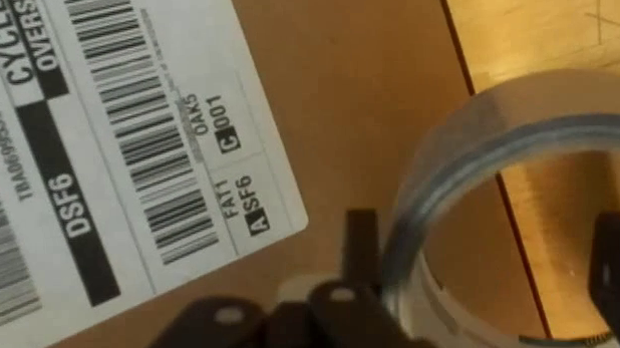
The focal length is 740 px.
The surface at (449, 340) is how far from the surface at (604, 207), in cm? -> 6.8 cm.
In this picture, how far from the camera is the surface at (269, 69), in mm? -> 214 mm.
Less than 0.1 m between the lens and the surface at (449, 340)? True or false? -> False.
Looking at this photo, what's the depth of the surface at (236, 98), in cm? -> 20.8 cm.
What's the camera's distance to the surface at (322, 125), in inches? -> 8.7 in.
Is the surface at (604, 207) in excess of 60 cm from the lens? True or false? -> False.
